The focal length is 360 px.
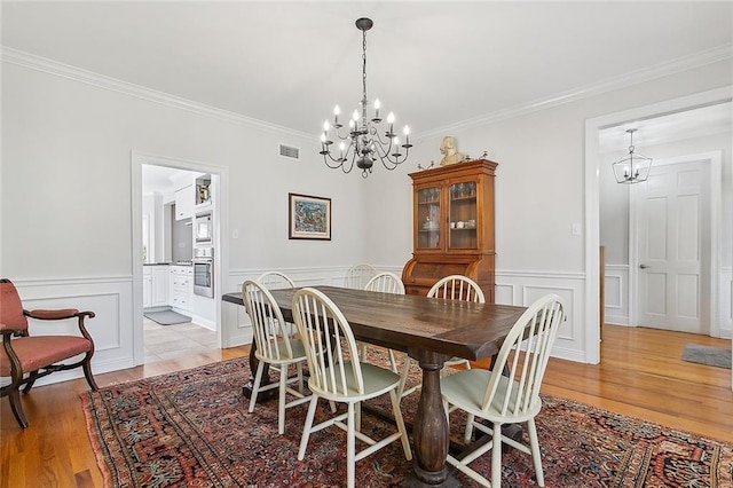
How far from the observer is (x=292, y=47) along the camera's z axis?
267 centimetres

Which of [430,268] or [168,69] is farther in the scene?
[430,268]

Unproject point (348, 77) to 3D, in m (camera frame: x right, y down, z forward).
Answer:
(-0.15, -1.44, 3.13)

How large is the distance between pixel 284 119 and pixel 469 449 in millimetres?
3743

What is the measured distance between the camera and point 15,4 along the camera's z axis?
2.23 m

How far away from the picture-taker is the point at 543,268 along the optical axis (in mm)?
3740

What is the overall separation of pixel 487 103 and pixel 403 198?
167 cm

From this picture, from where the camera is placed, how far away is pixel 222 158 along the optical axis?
3.98 m

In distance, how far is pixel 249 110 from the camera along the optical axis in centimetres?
393

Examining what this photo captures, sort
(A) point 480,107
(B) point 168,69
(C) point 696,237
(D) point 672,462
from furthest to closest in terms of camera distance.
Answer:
(C) point 696,237, (A) point 480,107, (B) point 168,69, (D) point 672,462

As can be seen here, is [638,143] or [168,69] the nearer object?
[168,69]

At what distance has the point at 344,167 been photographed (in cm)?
521

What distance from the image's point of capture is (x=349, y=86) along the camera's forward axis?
10.9ft

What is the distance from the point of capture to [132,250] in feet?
11.0

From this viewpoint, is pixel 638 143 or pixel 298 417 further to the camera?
pixel 638 143

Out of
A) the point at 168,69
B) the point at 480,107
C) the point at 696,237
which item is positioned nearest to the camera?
the point at 168,69

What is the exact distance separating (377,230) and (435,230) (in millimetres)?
1215

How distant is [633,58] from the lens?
9.40 feet

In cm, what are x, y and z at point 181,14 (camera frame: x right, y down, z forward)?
(-117, -145, 230)

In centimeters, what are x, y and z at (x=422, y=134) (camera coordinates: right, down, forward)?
(72, -142, 473)

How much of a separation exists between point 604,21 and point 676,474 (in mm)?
2635

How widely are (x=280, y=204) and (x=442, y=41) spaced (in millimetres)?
2659

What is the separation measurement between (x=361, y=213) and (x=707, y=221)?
4432mm
